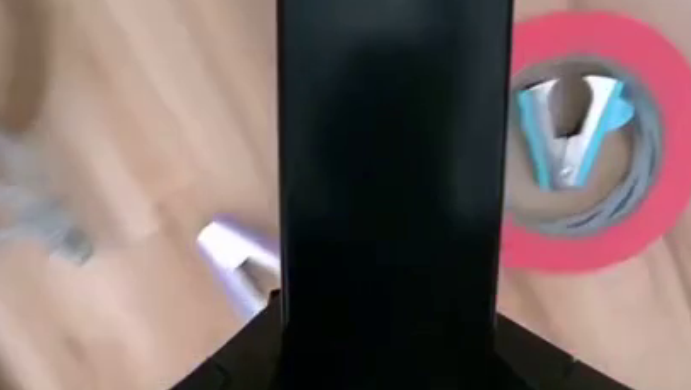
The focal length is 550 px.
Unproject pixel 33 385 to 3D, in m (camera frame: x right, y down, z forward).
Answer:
(-0.192, 0.117, 0.324)

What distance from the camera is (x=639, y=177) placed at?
0.25 metres

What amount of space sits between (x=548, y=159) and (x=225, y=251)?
0.542 ft

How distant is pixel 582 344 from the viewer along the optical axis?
296 millimetres

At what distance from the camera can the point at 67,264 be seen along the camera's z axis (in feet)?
1.00

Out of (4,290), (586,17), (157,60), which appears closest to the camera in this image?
(586,17)

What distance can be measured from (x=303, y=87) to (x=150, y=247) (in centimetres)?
25.5

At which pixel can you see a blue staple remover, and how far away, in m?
(569, 162), 0.261 m

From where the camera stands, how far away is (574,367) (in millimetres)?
73

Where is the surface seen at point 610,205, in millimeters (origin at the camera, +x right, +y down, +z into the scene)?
(123, 5, 261)

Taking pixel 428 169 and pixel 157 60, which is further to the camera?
pixel 157 60

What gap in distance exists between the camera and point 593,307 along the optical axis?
292 mm

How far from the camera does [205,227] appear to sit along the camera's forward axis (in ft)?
0.97

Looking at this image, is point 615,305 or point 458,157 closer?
point 458,157

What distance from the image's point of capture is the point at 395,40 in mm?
68

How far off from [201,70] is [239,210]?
0.242 ft

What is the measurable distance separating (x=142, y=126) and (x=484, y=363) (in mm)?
250

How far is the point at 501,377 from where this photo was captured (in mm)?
76
